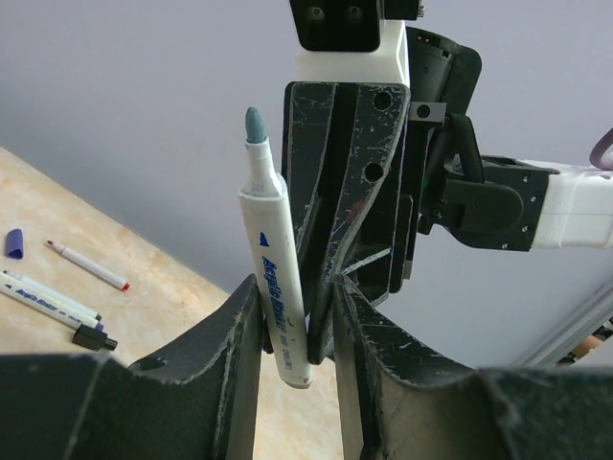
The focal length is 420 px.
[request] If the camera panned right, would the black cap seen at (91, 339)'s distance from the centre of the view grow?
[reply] Yes.
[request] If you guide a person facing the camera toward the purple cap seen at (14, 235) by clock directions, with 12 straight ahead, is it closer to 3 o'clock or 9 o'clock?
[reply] 3 o'clock.
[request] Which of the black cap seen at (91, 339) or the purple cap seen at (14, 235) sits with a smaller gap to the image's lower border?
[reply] The black cap.
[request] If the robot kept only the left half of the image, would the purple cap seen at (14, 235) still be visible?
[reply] Yes.
